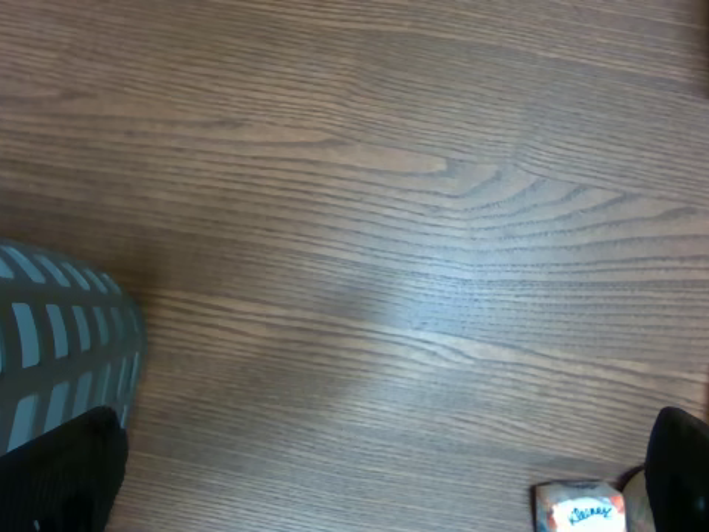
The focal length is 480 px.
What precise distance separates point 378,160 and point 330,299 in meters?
0.104

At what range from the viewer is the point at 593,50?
34.9cm

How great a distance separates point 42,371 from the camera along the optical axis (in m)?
0.181

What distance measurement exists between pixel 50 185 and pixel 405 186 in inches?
9.70

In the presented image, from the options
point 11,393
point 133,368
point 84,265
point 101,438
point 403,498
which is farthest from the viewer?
point 403,498

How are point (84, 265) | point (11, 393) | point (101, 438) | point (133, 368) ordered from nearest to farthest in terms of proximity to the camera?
point (101, 438)
point (11, 393)
point (84, 265)
point (133, 368)

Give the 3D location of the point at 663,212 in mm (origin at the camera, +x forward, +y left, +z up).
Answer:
(344, -226, 39)

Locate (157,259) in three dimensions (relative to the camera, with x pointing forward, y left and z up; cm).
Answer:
(33.3, 13.6, 0.5)

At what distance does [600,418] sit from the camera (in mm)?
336

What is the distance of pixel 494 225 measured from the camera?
0.340 meters

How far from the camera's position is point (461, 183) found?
1.119ft

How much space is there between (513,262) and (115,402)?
0.266m

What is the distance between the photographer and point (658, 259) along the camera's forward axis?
0.342 metres

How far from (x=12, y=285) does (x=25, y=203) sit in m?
0.193

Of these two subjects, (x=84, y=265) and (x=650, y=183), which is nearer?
(x=84, y=265)

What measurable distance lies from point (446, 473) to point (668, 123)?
301mm

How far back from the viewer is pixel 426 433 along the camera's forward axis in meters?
0.332

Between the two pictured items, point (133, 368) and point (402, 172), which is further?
point (402, 172)

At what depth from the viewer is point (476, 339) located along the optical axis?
13.23 inches

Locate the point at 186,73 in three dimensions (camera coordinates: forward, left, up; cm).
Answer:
(33.9, 11.8, 13.6)

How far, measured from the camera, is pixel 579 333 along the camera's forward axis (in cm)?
33.8

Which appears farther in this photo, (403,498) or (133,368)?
(403,498)

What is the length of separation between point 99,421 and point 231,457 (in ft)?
0.876
